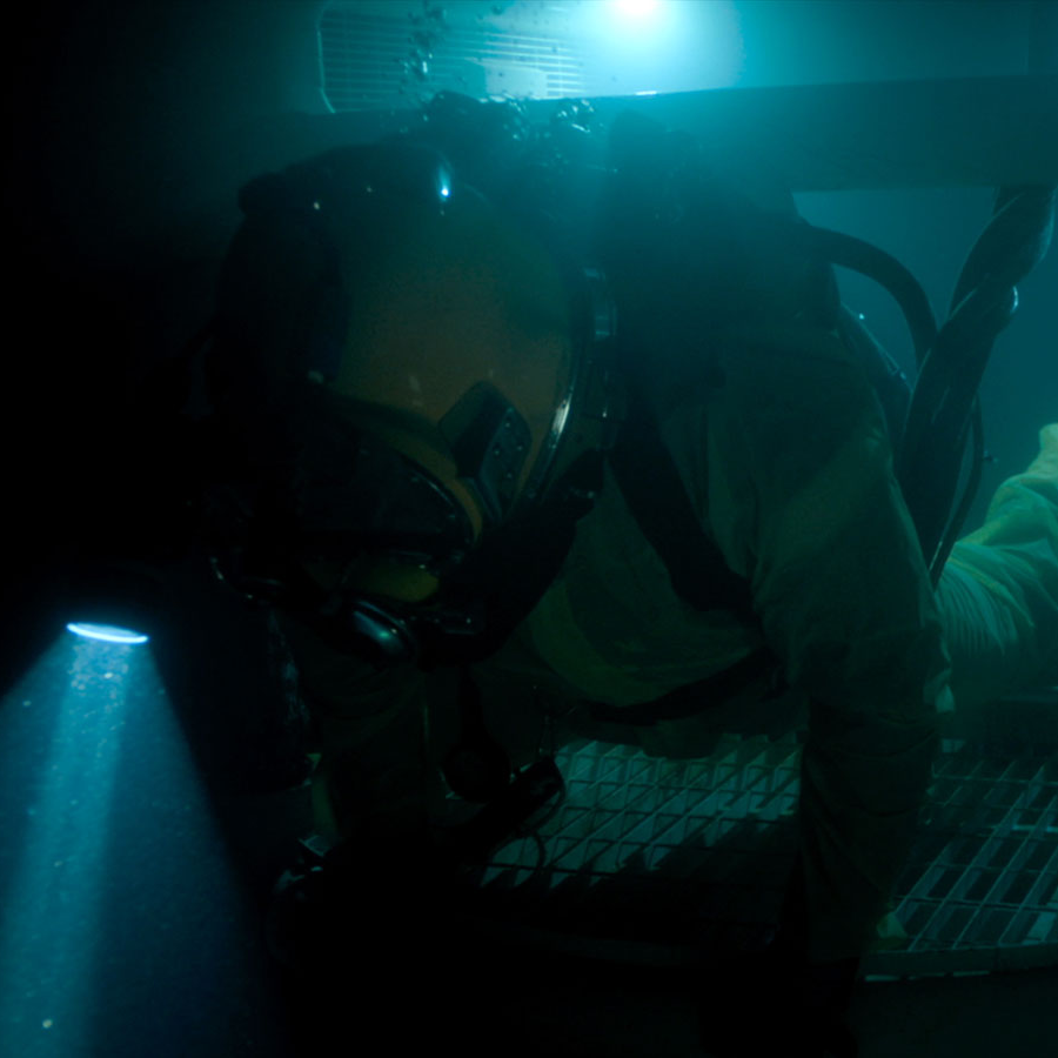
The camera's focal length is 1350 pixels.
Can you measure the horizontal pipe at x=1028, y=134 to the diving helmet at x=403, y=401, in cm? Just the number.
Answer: 59
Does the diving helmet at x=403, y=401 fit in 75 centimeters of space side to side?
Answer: yes
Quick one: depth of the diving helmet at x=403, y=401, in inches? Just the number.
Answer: 41
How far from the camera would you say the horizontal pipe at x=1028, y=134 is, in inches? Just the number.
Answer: 46
